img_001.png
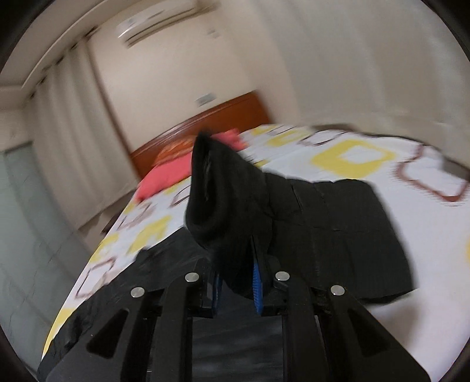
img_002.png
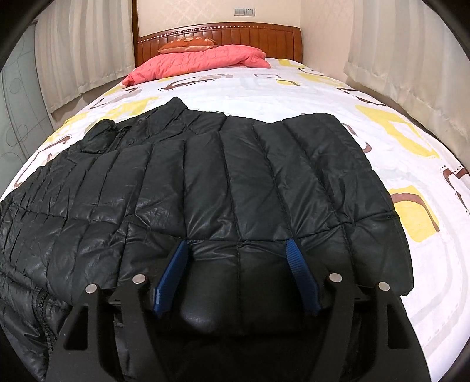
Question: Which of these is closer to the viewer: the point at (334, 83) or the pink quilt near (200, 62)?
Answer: The point at (334, 83).

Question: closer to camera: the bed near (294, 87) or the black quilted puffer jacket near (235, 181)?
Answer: The black quilted puffer jacket.

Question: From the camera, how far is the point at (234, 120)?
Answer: Approximately 0.8 ft.

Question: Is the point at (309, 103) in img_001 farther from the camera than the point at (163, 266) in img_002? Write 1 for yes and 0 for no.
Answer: 1

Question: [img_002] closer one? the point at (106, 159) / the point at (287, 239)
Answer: The point at (287, 239).

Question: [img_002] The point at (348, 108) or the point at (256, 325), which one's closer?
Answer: The point at (256, 325).

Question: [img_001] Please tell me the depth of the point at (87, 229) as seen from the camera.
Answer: Approximately 5.7 ft.

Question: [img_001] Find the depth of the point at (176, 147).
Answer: Approximately 4.2 ft.

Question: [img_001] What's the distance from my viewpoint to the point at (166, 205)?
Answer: Approximately 2.8 ft.

